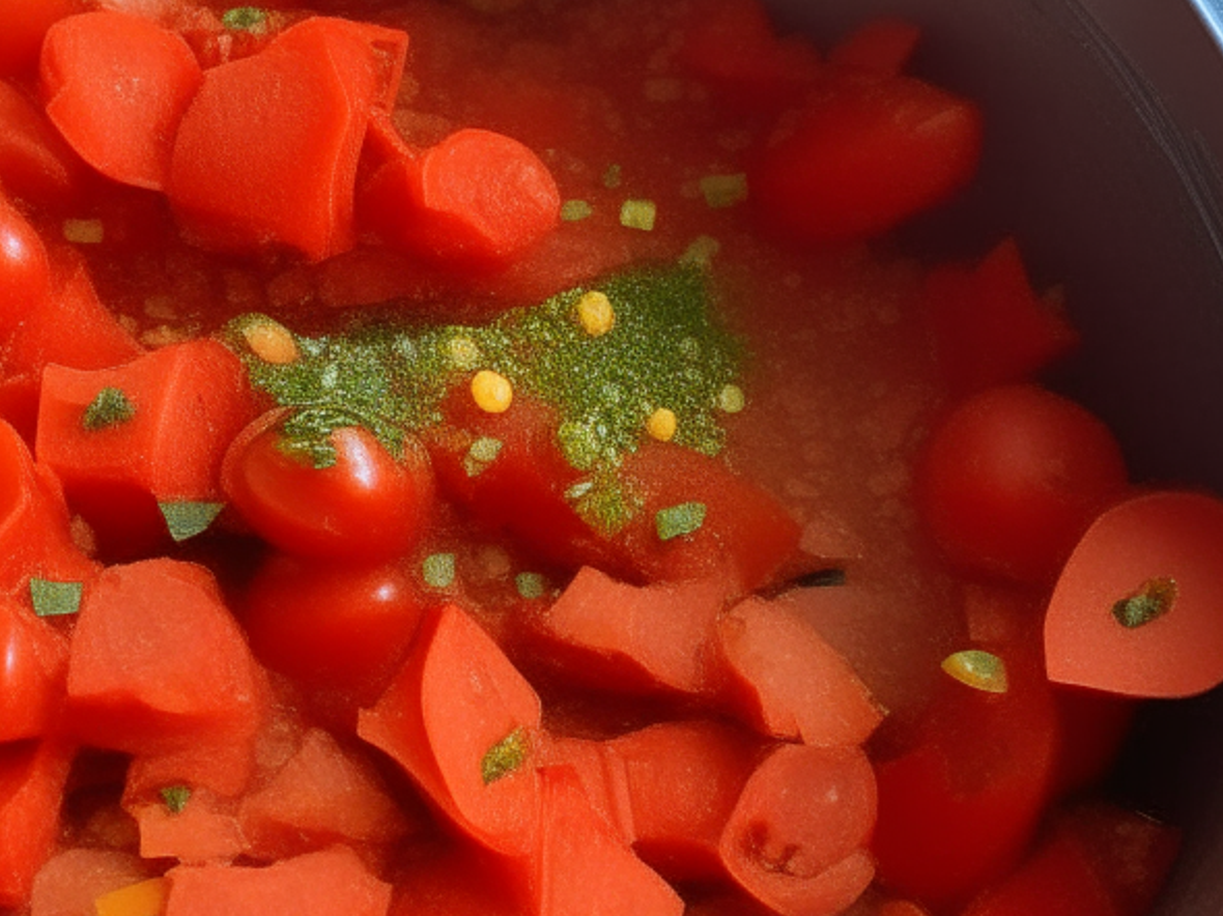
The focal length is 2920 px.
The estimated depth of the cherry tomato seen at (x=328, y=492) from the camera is 0.328 metres.
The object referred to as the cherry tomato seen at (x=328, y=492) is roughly 0.023 metres long.
